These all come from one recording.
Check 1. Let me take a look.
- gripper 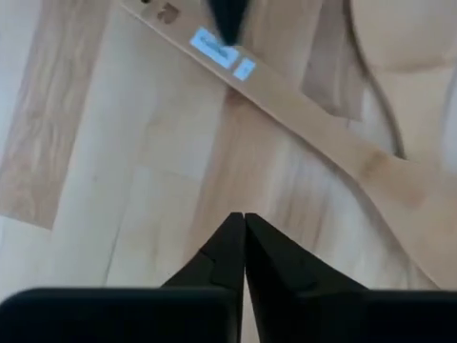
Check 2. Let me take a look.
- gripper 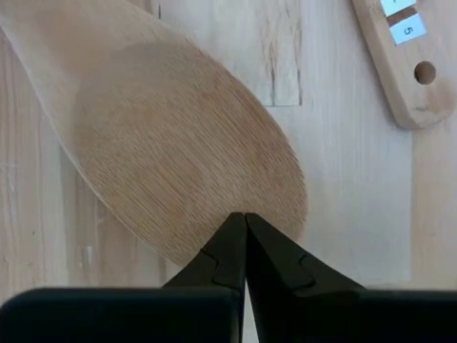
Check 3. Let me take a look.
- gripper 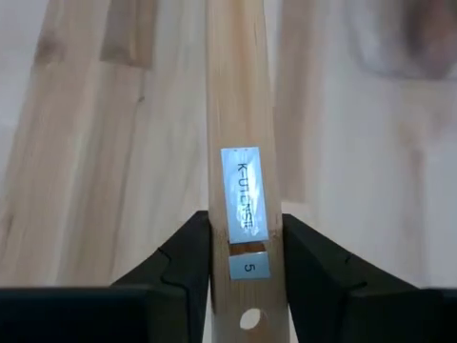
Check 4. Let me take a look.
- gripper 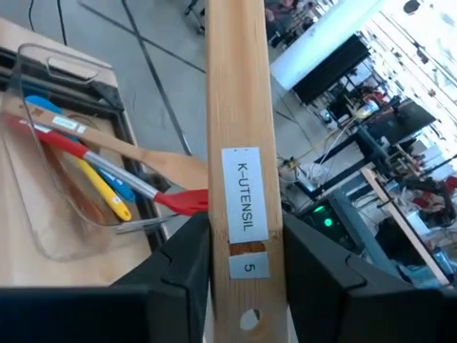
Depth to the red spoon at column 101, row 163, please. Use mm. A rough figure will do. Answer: Approximately 388 millimeters
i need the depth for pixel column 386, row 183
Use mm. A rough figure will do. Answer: Approximately 2835 millimeters
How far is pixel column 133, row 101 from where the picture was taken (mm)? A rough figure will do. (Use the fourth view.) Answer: Approximately 2349 millimeters
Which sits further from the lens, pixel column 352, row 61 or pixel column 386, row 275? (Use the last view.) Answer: Pixel column 352, row 61
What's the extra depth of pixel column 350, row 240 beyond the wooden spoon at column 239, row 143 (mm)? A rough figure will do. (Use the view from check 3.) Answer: Approximately 132 millimeters
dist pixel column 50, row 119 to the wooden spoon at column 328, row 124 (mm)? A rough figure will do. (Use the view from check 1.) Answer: Approximately 177 millimeters
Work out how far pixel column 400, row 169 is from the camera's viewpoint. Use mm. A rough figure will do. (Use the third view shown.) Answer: Approximately 249 millimeters
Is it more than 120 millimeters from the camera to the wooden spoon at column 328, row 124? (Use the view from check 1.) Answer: Yes
